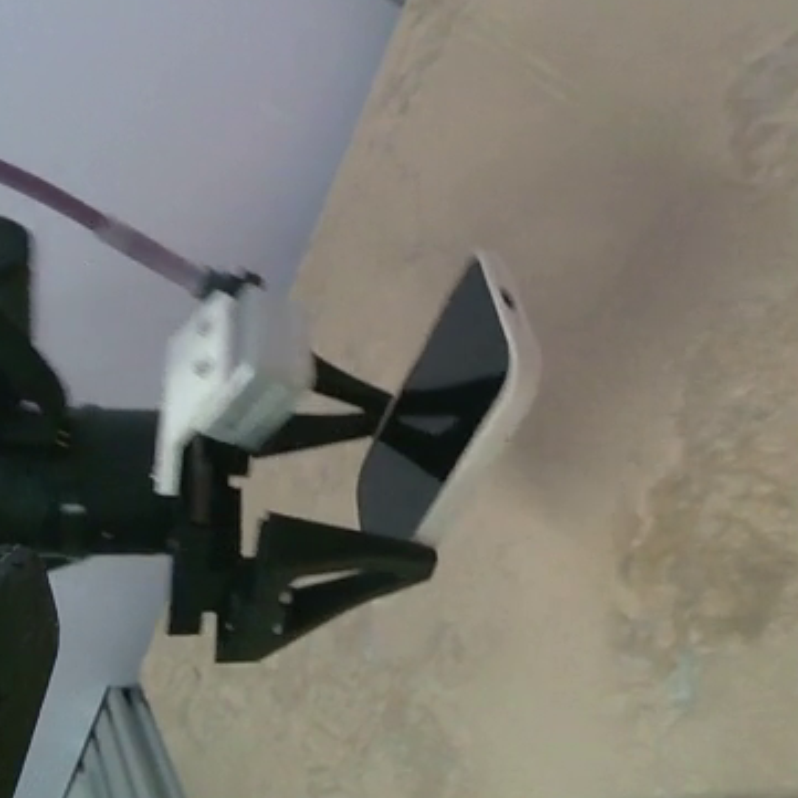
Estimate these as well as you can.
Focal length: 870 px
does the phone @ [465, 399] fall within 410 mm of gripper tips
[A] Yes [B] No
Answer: A
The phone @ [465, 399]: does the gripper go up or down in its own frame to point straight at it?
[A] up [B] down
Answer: B
